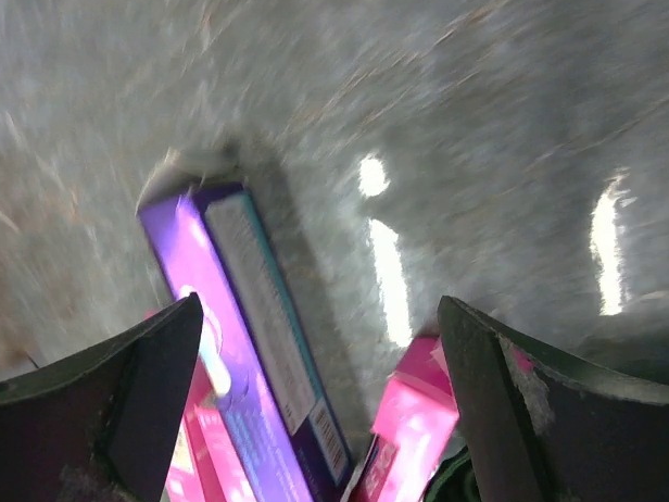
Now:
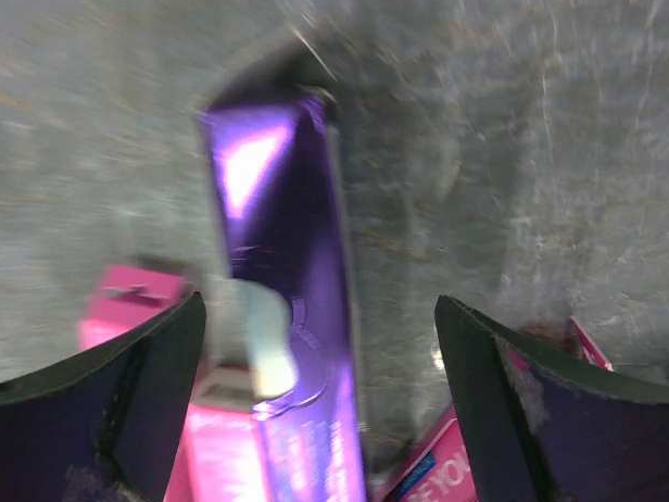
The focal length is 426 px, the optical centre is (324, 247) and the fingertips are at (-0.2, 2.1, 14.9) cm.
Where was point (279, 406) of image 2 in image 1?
[226, 401]
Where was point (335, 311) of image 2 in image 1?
[242, 330]
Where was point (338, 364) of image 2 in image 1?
[251, 368]
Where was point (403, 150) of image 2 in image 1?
[297, 203]
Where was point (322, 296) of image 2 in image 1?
[231, 320]
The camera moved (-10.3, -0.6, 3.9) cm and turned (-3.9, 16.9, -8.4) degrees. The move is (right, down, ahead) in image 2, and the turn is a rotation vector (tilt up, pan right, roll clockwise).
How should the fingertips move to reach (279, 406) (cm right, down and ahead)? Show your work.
Match in image 1: (226, 401)
Lens distortion: small
With the camera's turn undone = (226, 401) rotated by (3.9, -16.9, 8.4) degrees = (61, 359)
Disparity in x = 61 − 279 = -218 px
Pixels from centre = 61 − 324 = -263 px
Depth = (focal length × move right − pixels from centre × move ahead) / disparity = (426 × (-10.3) − (-263) × 3.9) / (-218) = (-4387.8 − (-1025.7)) / (-218) = -3362.1 / (-218) = 15.4 cm
Right of the camera = (x − centre x) × depth / focal length = (279 − 324) × 15.4 / 426 = -1.6 cm
Down from the camera = (y − centre y) × depth / focal length = (406 − 247) × 15.4 / 426 = 5.7 cm
Offset = (right, down, depth) − fingertips = (-1.6, 5.7, 15.4) − (-0.2, 2.1, 14.9) = (-1.4, 3.6, 0.5) cm
If I closed now, would that point be between the fingertips? no
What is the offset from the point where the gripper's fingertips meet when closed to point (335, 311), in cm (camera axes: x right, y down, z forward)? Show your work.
Match in image 1: (242, 330)
Lens distortion: small
With the camera's turn undone = (242, 330) rotated by (3.9, -16.9, 8.4) degrees = (91, 284)
Disparity in x = 91 − 335 = -244 px
Pixels from centre = 91 − 324 = -233 px
Depth = (focal length × move right − pixels from centre × move ahead) / disparity = (426 × (-10.3) − (-233) × 3.9) / (-244) = (-4387.8 − (-908.7)) / (-244) = -3479.1 / (-244) = 14.3 cm
Right of the camera = (x − centre x) × depth / focal length = (335 − 324) × 14.3 / 426 = 0.4 cm
Down from the camera = (y − centre y) × depth / focal length = (311 − 247) × 14.3 / 426 = 2.1 cm
Offset = (right, down, depth) − fingertips = (0.4, 2.1, 14.3) − (-0.2, 2.1, 14.9) = (0.6, 0.0, -0.6) cm
If I closed now, would that point be between the fingertips? yes
